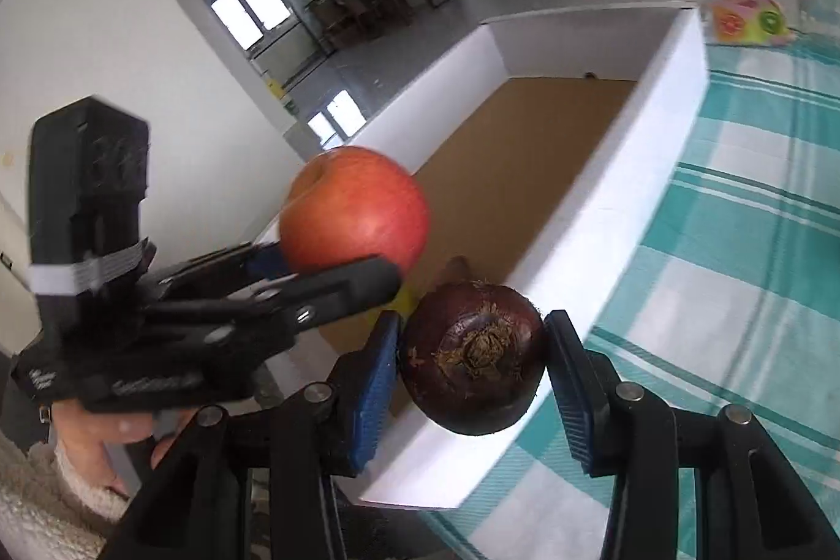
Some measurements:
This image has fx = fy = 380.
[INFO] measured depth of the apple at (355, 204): 14.0 cm
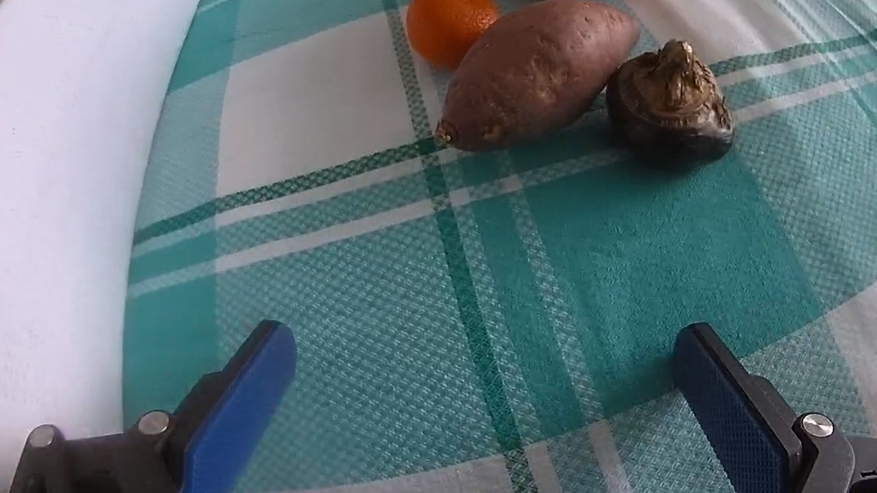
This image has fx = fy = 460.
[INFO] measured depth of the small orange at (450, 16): 14.9 cm
